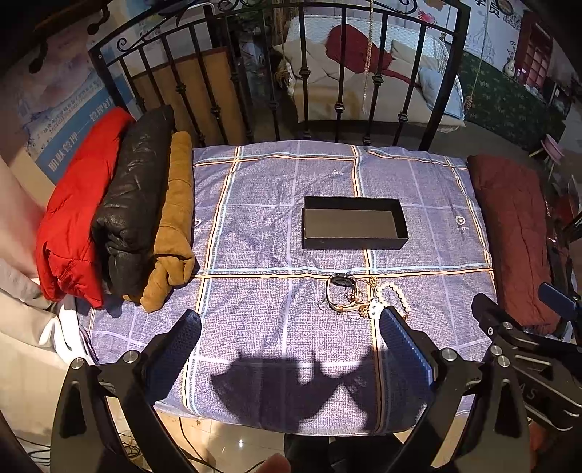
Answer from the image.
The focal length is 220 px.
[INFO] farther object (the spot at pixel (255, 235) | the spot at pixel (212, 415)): the spot at pixel (255, 235)
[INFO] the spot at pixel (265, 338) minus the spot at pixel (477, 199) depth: -102 mm
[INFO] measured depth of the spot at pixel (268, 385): 296 mm
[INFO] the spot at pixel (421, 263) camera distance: 387 mm
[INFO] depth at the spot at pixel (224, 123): 766 mm
